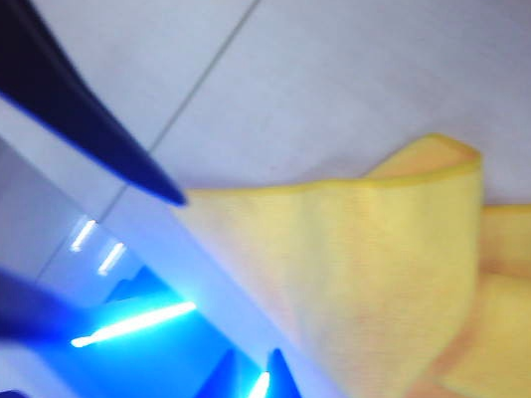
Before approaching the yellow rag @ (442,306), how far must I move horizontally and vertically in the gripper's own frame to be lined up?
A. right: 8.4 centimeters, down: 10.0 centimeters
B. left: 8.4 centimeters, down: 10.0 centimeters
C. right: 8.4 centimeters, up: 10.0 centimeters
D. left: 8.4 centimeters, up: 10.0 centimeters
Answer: A. right: 8.4 centimeters, down: 10.0 centimeters
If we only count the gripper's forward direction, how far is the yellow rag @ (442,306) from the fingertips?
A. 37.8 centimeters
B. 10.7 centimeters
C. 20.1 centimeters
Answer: B. 10.7 centimeters
